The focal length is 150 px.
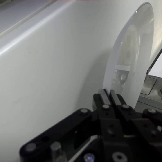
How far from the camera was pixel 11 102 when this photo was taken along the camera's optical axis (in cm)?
16.2

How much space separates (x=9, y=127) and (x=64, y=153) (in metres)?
0.103

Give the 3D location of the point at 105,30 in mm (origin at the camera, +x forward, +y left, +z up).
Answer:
(260, -41, 85)

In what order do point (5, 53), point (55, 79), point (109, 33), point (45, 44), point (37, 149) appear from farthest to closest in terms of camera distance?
point (109, 33) → point (55, 79) → point (45, 44) → point (5, 53) → point (37, 149)

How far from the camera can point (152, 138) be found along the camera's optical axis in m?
0.087

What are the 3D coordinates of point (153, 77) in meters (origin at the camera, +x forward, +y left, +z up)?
(0.416, -0.193, 0.010)

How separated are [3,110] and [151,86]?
0.354 m

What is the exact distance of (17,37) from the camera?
0.154 meters

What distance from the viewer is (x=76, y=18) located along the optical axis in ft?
0.665

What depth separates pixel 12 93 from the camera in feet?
0.527

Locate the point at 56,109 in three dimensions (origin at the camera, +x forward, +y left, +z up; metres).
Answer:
(0.219, 0.035, -0.041)

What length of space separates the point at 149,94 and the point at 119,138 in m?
0.334

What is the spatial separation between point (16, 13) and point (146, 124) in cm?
24.8

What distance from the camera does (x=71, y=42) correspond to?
0.207m

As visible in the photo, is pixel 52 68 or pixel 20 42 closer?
pixel 20 42

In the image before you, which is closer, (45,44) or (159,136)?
(159,136)

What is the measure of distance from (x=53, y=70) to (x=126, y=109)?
4.16 inches

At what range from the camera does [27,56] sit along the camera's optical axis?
0.162m

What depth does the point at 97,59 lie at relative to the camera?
264 mm

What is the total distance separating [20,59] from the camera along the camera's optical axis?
6.17 inches

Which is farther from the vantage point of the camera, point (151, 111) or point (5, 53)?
point (5, 53)

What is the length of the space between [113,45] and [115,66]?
134mm

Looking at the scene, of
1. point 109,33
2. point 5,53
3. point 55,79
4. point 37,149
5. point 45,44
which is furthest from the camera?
point 109,33
